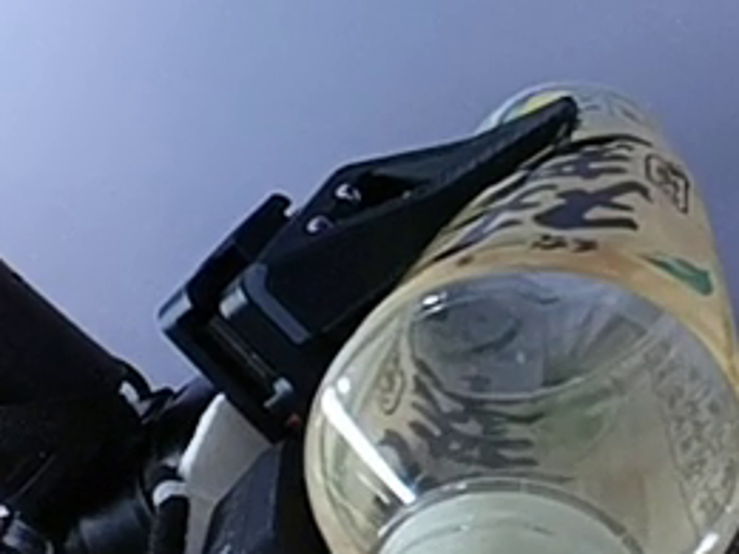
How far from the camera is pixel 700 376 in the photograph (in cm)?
11.8

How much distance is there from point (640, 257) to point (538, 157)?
0.243 feet

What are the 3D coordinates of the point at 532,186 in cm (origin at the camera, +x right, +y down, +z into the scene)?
(2.8, -1.5, 16.3)

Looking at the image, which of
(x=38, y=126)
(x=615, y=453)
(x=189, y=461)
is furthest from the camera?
(x=38, y=126)

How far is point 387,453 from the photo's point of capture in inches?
4.83

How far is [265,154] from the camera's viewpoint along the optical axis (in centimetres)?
61.8

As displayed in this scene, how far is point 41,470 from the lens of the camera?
0.26 meters

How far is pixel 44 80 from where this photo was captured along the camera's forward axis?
58.7 centimetres

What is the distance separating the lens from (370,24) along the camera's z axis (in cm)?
60.0

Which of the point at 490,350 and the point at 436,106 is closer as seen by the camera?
the point at 490,350

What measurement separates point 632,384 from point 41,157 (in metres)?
0.55

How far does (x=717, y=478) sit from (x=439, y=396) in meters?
0.04

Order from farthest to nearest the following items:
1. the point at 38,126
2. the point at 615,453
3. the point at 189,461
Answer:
1. the point at 38,126
2. the point at 189,461
3. the point at 615,453

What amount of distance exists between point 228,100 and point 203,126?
2.3 cm

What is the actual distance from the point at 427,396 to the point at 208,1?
50.9cm

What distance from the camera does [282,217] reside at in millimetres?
255

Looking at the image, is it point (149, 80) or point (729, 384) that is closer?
point (729, 384)

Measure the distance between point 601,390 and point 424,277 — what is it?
3.1cm

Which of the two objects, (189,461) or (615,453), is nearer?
(615,453)

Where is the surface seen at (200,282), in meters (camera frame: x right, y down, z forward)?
(-0.040, 0.002, 0.227)

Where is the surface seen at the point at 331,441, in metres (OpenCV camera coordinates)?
(-0.005, 0.022, 0.130)

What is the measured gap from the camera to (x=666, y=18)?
621 millimetres

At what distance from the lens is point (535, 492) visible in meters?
0.10
